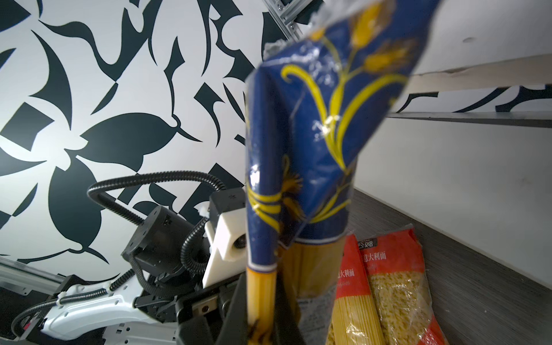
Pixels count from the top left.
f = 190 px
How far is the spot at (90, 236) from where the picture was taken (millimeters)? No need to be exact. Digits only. 582
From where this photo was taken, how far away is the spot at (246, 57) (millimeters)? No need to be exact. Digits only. 622
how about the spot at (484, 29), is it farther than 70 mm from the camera yes
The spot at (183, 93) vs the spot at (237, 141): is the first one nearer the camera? yes
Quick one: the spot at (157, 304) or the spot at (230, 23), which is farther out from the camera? spot at (230, 23)
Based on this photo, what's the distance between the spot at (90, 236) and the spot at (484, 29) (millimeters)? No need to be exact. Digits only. 841
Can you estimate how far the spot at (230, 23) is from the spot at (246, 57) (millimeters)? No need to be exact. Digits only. 96
